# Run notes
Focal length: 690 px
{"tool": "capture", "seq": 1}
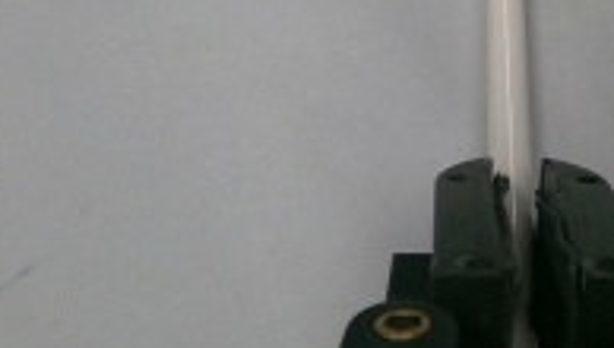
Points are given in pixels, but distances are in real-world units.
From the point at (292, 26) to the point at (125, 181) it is 4 centimetres.
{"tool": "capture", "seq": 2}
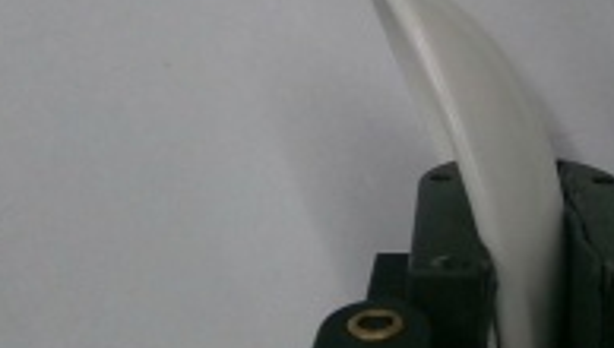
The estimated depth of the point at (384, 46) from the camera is 13 centimetres.
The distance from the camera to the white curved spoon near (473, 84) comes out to 10 centimetres.
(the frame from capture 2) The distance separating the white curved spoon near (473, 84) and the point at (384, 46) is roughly 4 centimetres.
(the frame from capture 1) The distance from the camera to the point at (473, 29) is 12 centimetres.
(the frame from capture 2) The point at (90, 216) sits 13 centimetres from the camera.
